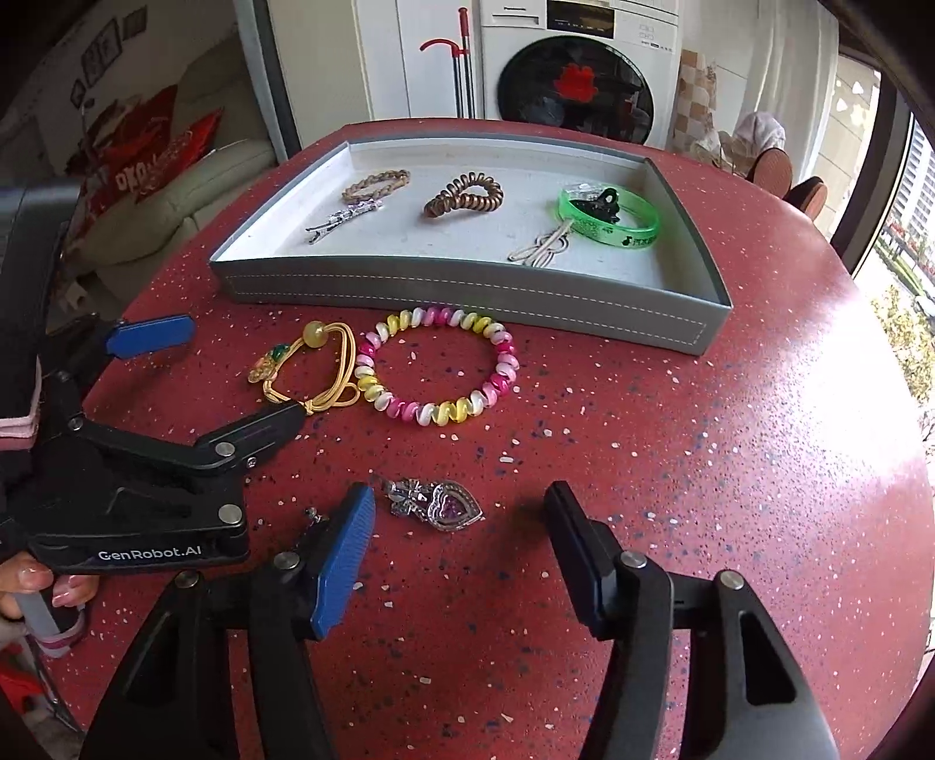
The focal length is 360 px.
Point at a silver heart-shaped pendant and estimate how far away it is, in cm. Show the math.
Position in the image: (436, 506)
Edges: (430, 525), (432, 481)
Size in pixels = √((432 − 430)² + (525 − 481)²) = 44 px
Physical size ≈ 1.5 cm
Distance = focal length × physical size / size in pixels = 360 × 1.5 / 44 = 12.3 cm
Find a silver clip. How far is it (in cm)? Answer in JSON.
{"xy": [343, 217], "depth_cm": 23.1}
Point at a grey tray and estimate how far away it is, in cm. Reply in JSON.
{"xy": [468, 290], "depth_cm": 15.8}
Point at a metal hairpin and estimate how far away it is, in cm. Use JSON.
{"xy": [541, 249], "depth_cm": 19.5}
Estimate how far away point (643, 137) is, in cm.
79.9
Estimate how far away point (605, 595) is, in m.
0.065
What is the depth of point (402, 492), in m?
0.122
